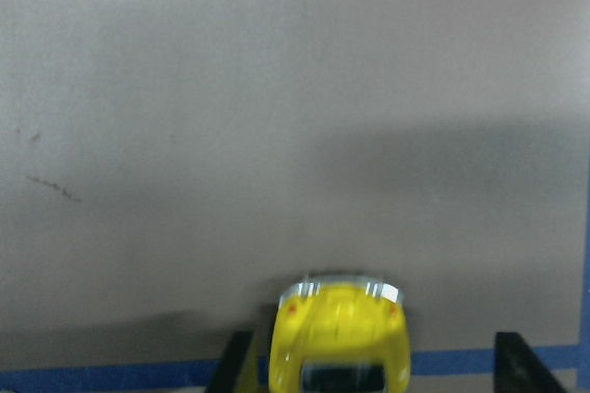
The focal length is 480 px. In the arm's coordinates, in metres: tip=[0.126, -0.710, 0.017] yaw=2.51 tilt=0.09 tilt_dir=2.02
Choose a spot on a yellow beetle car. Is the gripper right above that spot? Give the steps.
Yellow beetle car: pixel (340, 352)
Spot straight below the gripper: (372, 351)
Gap right in the picture ~ -0.011 m
Gap up in the picture ~ 0.002 m
Picture right, in the arm's axes = (cos(yaw), sin(yaw)) = (cos(2.51), sin(2.51)) = (-0.807, 0.590)
Picture up, in the arm's axes = (-sin(yaw), cos(yaw)) = (-0.590, -0.807)
Move = gap right * picture right + gap up * picture up = -0.011 * (-0.807, 0.590) + 0.002 * (-0.590, -0.807) = (0.008, -0.008) m
Target = tip + move = (0.126, -0.710) + (0.008, -0.008) = (0.134, -0.718) m
Length of the move = sqrt(0.008**2 + (-0.008)**2) = 0.011 m
Lined up (within 0.02 m)? 0.011 < 0.02, so yes
